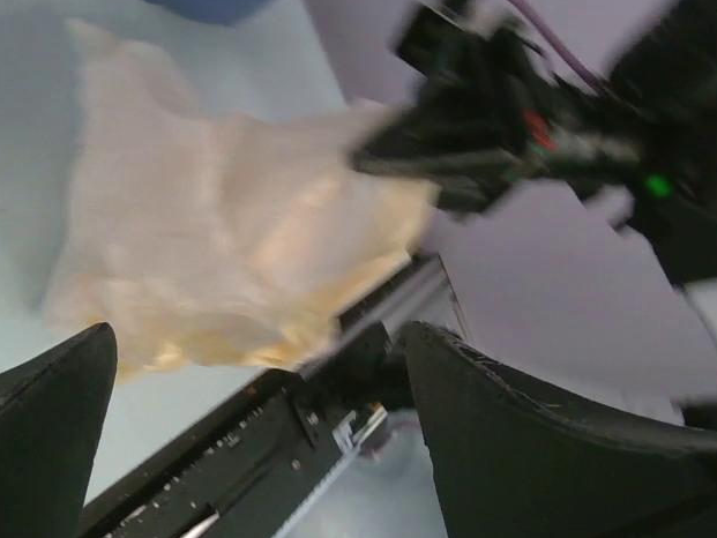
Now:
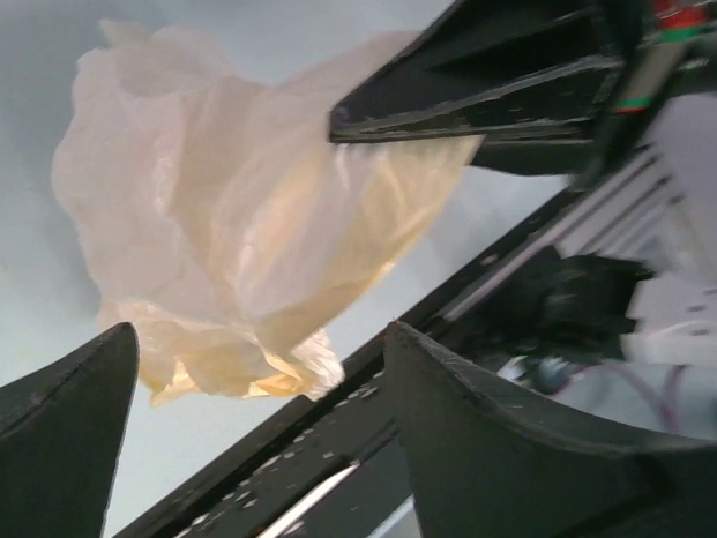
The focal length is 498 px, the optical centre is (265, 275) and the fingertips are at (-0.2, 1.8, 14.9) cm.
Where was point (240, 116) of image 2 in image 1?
[249, 144]
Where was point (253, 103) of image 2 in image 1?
[258, 135]
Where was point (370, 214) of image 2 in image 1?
[378, 224]
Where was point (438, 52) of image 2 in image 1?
[418, 126]
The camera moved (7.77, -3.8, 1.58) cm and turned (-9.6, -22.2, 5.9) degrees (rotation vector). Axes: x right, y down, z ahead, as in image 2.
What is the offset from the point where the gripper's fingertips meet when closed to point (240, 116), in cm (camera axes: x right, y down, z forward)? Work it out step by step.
In image 1: (249, 144)
Lens distortion: small
Without the rotation = (249, 144) rotated by (9.6, 22.2, -5.9) degrees = (435, 29)
Shift in x = 435 - 240 = 195 px
Pixels from centre = 435 - 265 = 170 px
Depth = (focal length * move right - pixels from centre * move ahead) / shift = (498 * 7.77 - 170 * 1.58) / 195 = (3869.46 - 268.6) / 195 = 3600.86 / 195 = 18.5 cm
Right of the camera = (x - centre x) * depth / focal length = (240 - 265) * 18.5 / 498 = -0.9 cm
Down from the camera = (y - centre y) * depth / focal length = (116 - 275) * 18.5 / 498 = -5.9 cm
Offset = (right, down, depth) - fingertips = (-0.9, -5.9, 18.5) - (-0.2, 1.8, 14.9) = (-0.7, -7.7, 3.6) cm
Between the fingers? no
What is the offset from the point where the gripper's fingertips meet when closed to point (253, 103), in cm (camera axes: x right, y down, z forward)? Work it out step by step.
In image 1: (258, 135)
Lens distortion: small
Without the rotation = (258, 135) rotated by (9.6, 22.2, -5.9) degrees = (445, 16)
Shift in x = 445 - 253 = 192 px
Pixels from centre = 445 - 265 = 180 px
Depth = (focal length * move right - pixels from centre * move ahead) / shift = (498 * 7.77 - 180 * 1.58) / 192 = (3869.46 - 284.4) / 192 = 3585.06 / 192 = 18.7 cm
Right of the camera = (x - centre x) * depth / focal length = (253 - 265) * 18.7 / 498 = -0.5 cm
Down from the camera = (y - centre y) * depth / focal length = (103 - 275) * 18.7 / 498 = -6.5 cm
Offset = (right, down, depth) - fingertips = (-0.5, -6.5, 18.7) - (-0.2, 1.8, 14.9) = (-0.3, -8.3, 3.8) cm
Between the fingers? no
